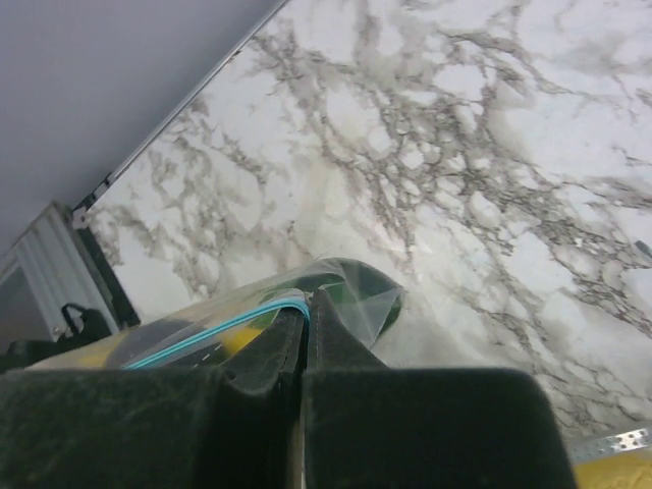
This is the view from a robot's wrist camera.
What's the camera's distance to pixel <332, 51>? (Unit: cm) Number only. 48.4
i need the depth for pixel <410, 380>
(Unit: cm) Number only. 3.3
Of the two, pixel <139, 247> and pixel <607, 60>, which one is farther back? pixel <139, 247>
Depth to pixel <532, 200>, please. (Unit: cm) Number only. 36.7
